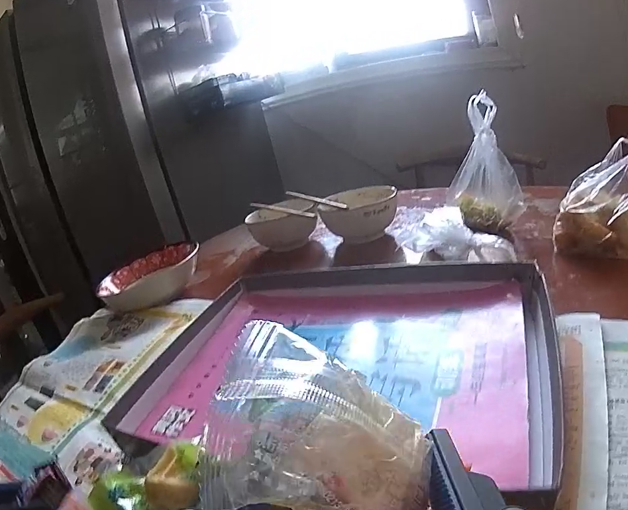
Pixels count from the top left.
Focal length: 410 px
From the lens, the box at [546, 376] is about 214 mm away.
Judging by eye, the dark fridge at [79, 91] is 944 mm from the camera.
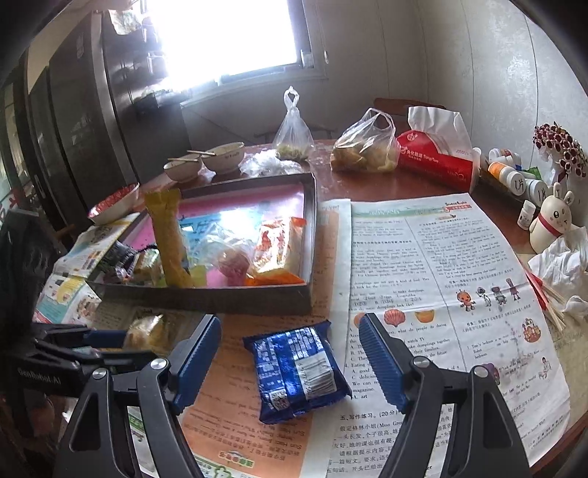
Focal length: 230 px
From the lens, point [409, 411] is about 54 mm away.
Judging by eye, point [428, 181] is 365 mm from the camera.
